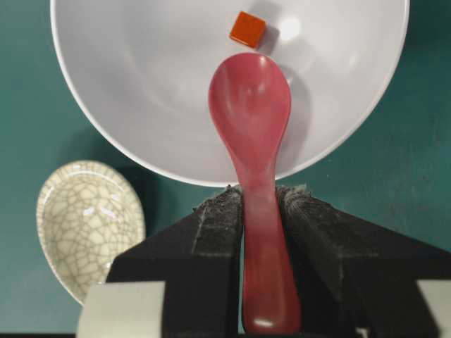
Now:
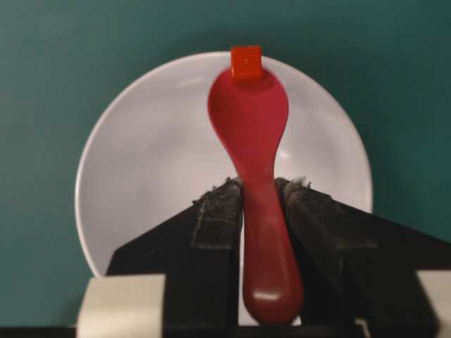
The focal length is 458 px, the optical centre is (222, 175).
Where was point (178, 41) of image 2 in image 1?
out of view
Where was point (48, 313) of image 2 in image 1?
[52, 147]
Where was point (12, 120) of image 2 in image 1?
out of view
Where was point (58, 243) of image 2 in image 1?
[53, 73]
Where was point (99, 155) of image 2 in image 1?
out of view
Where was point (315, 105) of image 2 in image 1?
out of view
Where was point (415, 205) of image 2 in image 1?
out of view
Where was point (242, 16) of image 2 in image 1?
out of view
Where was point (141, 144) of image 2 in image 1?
out of view
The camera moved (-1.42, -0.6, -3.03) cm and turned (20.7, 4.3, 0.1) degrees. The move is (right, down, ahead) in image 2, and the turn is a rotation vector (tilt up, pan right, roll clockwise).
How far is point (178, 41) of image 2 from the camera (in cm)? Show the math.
Match in image 1: out of view, so can't triangulate
Depth by eye ≈ 32.1 cm
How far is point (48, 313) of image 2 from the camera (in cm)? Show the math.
Match in image 1: (52, 147)
Lens distortion: small
With the camera's turn undone = (52, 147) rotated by (-20.7, -4.3, -0.1) degrees = (3, 319)
Parallax in x = 3 - 48 = -45 px
Pixels from centre = 3 - 222 = -219 px
Depth = (focal length · move right - pixels from centre · move ahead) / parallax = (458 · (-1.42) - (-219) · (-3.03)) / (-45) = (-650.36 - 663.57) / (-45) = -1313.93 / (-45) = 29.2 cm
